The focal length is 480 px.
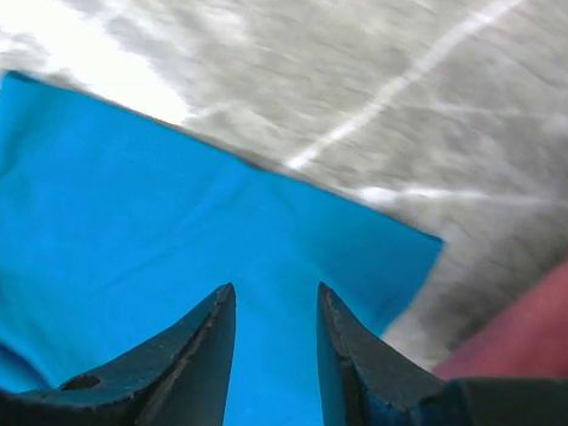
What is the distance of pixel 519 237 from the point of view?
0.169m

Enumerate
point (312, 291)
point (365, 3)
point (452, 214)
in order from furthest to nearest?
point (312, 291) > point (452, 214) > point (365, 3)

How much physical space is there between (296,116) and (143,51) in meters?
0.057

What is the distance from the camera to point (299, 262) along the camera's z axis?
186 millimetres

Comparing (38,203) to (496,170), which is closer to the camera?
(496,170)

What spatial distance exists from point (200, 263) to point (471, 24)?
0.129 m

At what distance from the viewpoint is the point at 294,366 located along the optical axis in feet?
0.674

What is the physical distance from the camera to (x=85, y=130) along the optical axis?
0.179 m

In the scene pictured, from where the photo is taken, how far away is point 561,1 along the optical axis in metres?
0.141

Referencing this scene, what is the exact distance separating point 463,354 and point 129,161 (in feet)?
0.466

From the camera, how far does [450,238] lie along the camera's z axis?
0.173 metres

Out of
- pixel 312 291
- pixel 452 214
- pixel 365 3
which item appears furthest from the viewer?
pixel 312 291

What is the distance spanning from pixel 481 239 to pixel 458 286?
2.1 cm

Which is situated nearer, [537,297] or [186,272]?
[537,297]

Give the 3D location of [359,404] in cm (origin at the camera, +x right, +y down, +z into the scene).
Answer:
(1.0, 2.5, 6.1)

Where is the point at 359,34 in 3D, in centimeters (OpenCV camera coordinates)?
(2.4, -5.7, 15.3)

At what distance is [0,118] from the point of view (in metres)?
0.180

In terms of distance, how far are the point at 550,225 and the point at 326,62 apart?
0.317 feet

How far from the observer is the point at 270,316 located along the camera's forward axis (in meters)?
0.197

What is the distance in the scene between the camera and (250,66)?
0.162 meters

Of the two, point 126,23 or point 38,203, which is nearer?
point 126,23

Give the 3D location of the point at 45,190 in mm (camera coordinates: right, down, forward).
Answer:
(-95, -9, 190)

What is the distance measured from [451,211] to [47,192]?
0.156 m
